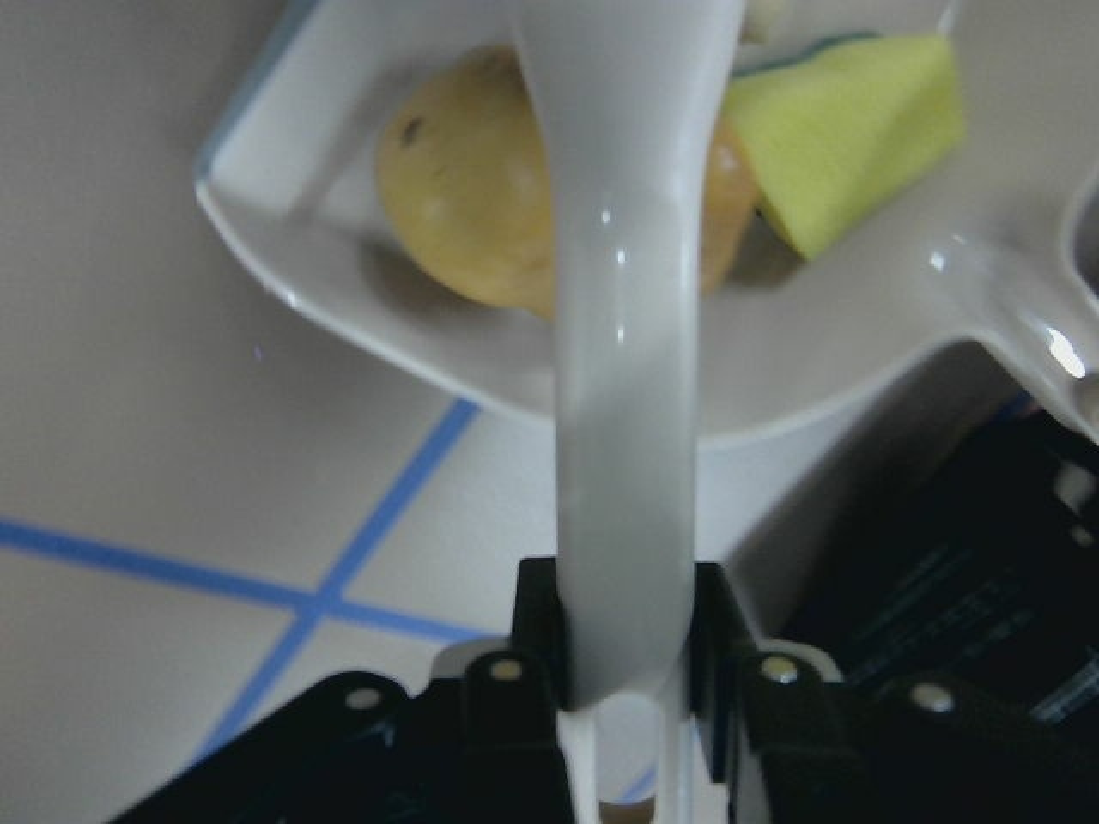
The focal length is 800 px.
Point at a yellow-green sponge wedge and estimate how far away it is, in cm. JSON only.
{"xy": [842, 127], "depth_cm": 25.5}
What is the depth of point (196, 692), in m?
0.32
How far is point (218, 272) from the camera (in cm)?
23.2
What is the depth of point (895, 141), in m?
0.27
